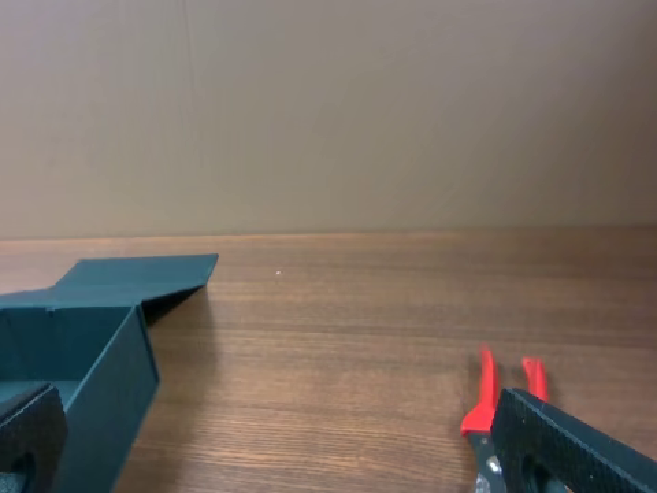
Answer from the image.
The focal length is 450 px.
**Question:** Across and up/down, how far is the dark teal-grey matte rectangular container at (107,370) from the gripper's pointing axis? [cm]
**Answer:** Left by 11.6 centimetres, down by 12.6 centimetres

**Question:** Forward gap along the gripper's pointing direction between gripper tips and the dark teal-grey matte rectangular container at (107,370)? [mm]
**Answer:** 160 millimetres

